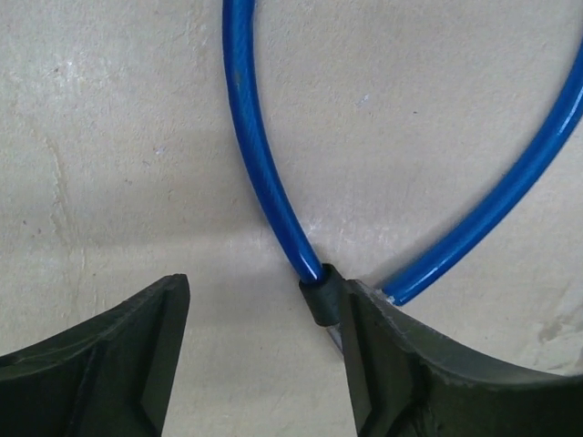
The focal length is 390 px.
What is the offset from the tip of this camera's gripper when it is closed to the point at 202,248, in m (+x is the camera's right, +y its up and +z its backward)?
(-0.030, 0.012, -0.035)

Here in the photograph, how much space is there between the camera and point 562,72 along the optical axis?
187mm

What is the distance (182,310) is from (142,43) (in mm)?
103

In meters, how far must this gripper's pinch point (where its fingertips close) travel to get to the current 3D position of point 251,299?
0.053

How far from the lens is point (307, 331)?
210mm

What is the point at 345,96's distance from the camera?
17.1 cm

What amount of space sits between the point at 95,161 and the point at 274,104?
0.259 feet

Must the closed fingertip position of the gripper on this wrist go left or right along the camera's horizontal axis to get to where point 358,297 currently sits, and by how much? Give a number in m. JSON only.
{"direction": "right", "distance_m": 0.031}

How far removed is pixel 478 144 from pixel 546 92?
4.0 centimetres

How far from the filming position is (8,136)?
0.496 ft

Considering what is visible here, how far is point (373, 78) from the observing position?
17.1 cm

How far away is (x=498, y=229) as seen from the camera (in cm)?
21.1

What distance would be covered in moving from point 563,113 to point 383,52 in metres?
0.097

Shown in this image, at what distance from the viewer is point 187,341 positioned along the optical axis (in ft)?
0.651

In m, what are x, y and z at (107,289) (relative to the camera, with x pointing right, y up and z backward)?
(-0.087, -0.033, -0.181)

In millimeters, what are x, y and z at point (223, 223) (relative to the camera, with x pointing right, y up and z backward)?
(-32, -2, -181)

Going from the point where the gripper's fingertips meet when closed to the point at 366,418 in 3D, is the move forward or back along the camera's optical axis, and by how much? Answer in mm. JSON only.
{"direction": "back", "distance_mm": 43}

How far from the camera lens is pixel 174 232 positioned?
177 millimetres

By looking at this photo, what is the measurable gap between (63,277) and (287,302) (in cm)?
10.7

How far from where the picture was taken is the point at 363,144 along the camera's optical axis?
7.11 inches

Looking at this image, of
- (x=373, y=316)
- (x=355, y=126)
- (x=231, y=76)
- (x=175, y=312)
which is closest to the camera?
(x=373, y=316)

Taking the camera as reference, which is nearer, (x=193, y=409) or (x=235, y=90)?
(x=235, y=90)

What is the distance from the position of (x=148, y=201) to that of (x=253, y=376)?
0.113 m

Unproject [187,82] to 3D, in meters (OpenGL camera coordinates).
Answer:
(-0.042, 0.055, -0.157)

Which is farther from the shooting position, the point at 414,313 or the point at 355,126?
the point at 414,313

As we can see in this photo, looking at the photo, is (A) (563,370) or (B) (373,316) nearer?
(B) (373,316)

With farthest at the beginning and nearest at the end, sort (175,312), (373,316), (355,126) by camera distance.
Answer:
(355,126) > (175,312) > (373,316)
